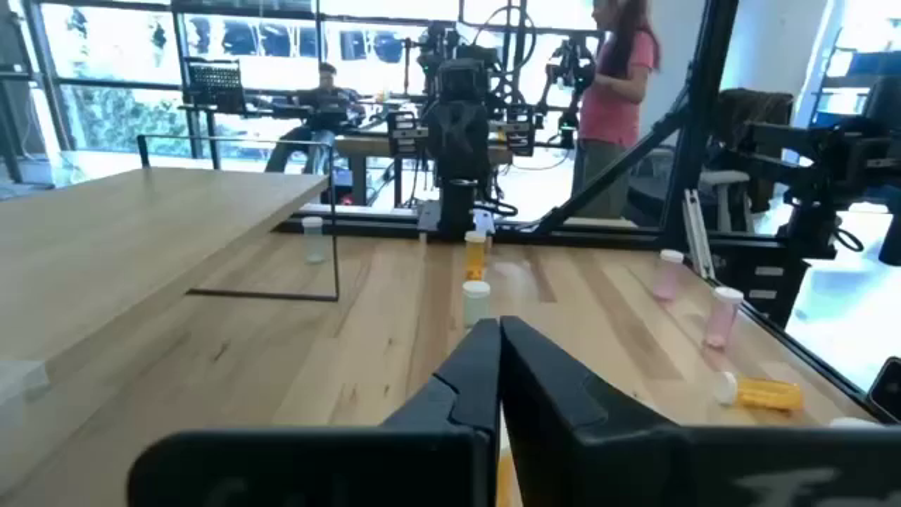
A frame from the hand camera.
Tell the distance of the fingers tips to the small pink bottle at (727, 296).
Around 44.6 cm, I'd say.
Need to align with the small orange bottle at (762, 393): what's my horizontal and vertical correction?
The move is 25.2 cm to the right and 18.5 cm down.
Along the line the hand is pointing, how far ahead of the fingertips does the small orange bottle at (762, 393) lie?
22.8 cm in the pointing direction.
